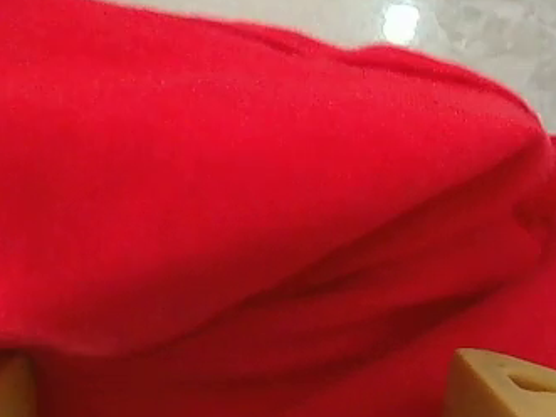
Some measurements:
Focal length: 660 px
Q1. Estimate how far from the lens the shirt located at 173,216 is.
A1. 73mm.

